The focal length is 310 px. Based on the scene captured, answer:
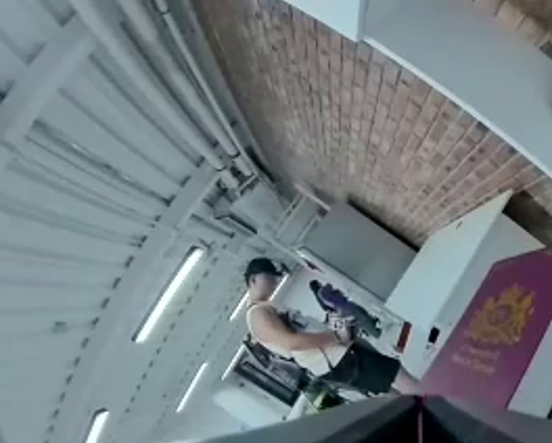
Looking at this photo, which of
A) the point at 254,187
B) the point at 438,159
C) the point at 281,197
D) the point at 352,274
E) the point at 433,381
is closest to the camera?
the point at 433,381

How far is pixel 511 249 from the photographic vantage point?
0.872m

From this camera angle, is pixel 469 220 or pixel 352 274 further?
pixel 352 274

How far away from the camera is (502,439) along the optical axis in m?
0.055

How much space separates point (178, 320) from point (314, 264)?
10.359ft

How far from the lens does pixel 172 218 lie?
3406 millimetres

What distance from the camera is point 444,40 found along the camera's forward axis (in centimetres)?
47.4

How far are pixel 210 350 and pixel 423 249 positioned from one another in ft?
15.555

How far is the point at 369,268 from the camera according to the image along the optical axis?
247.8cm

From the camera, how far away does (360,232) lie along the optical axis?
2.566 m

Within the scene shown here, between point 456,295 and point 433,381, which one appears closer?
point 433,381

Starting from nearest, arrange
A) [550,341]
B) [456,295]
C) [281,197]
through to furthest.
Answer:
[550,341]
[456,295]
[281,197]

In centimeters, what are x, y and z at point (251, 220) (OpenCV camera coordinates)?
(-31.2, -1.4, 439.5)

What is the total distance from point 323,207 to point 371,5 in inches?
117.69

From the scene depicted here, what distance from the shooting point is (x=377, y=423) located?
79 mm

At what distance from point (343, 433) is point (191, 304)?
17.237 ft

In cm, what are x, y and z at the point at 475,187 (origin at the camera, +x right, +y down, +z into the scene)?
(80.2, -16.2, 112.9)

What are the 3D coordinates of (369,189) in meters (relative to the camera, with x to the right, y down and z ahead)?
(0.610, -0.228, 2.108)

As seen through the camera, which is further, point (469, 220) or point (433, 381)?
point (469, 220)

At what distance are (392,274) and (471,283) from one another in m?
1.579

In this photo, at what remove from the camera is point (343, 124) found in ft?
5.198

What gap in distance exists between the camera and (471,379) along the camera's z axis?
0.208 meters

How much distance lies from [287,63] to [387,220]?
145.3cm
